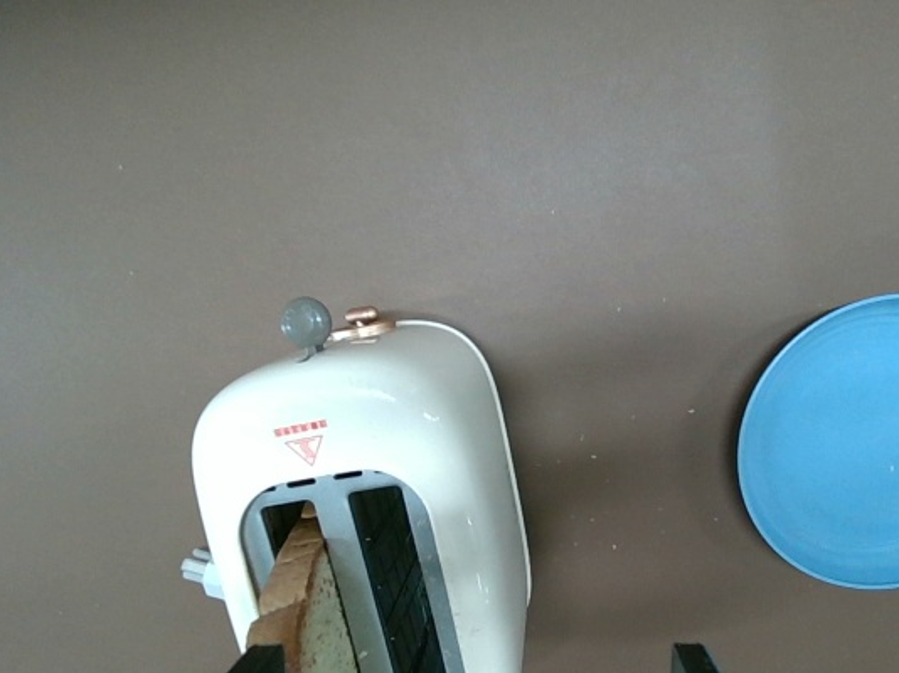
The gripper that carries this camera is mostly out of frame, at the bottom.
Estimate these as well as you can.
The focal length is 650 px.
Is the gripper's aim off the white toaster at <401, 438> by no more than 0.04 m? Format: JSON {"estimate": false}
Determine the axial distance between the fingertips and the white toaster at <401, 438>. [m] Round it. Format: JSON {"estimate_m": 0.12}
